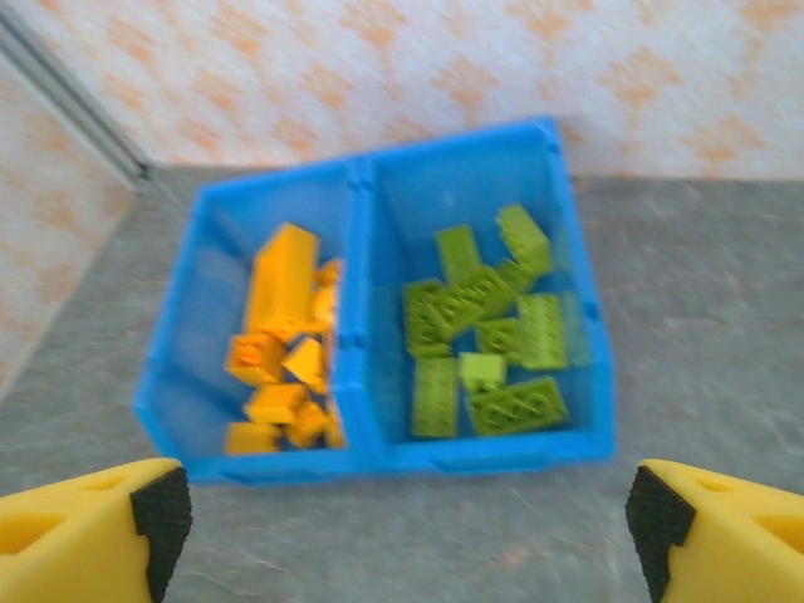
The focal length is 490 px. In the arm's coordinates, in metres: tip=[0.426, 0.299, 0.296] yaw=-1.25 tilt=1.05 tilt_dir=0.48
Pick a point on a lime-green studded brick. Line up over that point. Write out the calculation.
Lime-green studded brick: at (523, 407)
Where the gripper would land: (520, 576)
Offset right in the picture ≈ 0.016 m
Offset up in the picture ≈ 0.104 m
Picture right, in the arm's axes = (cos(yaw), sin(yaw)) = (cos(-1.25), sin(-1.25)) = (0.315, -0.949)
Picture up, in the arm's axes = (-sin(yaw), cos(yaw)) = (0.949, 0.315)
Move = offset right × picture right + offset up × picture up = 0.016 × (0.315, -0.949) + 0.104 × (0.949, 0.315) = (0.104, 0.018) m
Goal = tip + move = (0.426, 0.299) + (0.104, 0.018) = (0.530, 0.317) m
Distance to move = √(0.104² + 0.018²) = 0.106 m
Lined up to begin with (within 0.02 m)? 0.106 ≥ 0.02, so no
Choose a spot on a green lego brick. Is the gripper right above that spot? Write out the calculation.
Green lego brick: at (436, 373)
Where the gripper would land: (520, 576)
Offset right in the picture ≈ -0.048 m
Offset up in the picture ≈ 0.141 m
Picture right, in the arm's axes = (cos(yaw), sin(yaw)) = (cos(-1.25), sin(-1.25)) = (0.315, -0.949)
Picture up, in the arm's axes = (-sin(yaw), cos(yaw)) = (0.949, 0.315)
Move = offset right × picture right + offset up × picture up = -0.048 × (0.315, -0.949) + 0.141 × (0.949, 0.315) = (0.119, 0.090) m
Goal = tip + move = (0.426, 0.299) + (0.119, 0.090) = (0.545, 0.389) m
Distance to move = √(0.119² + 0.090²) = 0.149 m
Lined up (within 0.02 m)? 0.149 ≥ 0.02, so no
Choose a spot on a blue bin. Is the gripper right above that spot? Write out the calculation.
Blue bin: at (378, 206)
Where the gripper would land: (520, 576)
Offset right in the picture ≈ -0.071 m
Offset up in the picture ≈ 0.248 m
Picture right, in the arm's axes = (cos(yaw), sin(yaw)) = (cos(-1.25), sin(-1.25)) = (0.315, -0.949)
Picture up, in the arm's axes = (-sin(yaw), cos(yaw)) = (0.949, 0.315)
Move = offset right × picture right + offset up × picture up = -0.071 × (0.315, -0.949) + 0.248 × (0.949, 0.315) = (0.213, 0.145) m
Goal = tip + move = (0.426, 0.299) + (0.213, 0.145) = (0.639, 0.444) m
Distance to move = √(0.213² + 0.145²) = 0.258 m
Lined up (within 0.02 m)? 0.258 ≥ 0.02, so no
